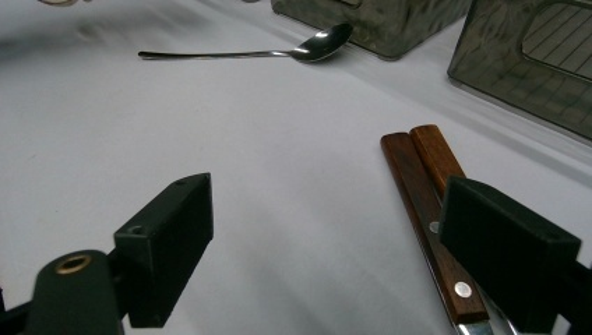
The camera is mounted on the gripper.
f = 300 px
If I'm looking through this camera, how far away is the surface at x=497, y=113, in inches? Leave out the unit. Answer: 7.3
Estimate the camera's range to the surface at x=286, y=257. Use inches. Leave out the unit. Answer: 5.3
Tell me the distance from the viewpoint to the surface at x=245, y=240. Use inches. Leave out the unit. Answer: 5.6
